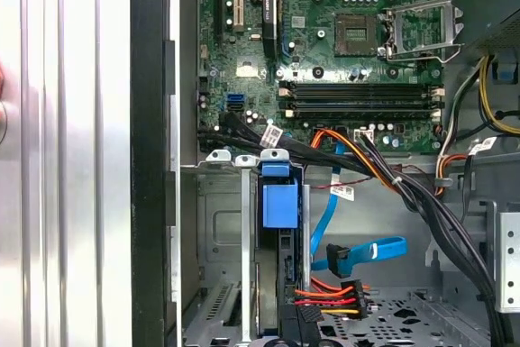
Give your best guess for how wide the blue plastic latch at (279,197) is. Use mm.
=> Somewhere near 21mm.
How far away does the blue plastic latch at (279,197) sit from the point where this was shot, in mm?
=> Looks like 217mm.
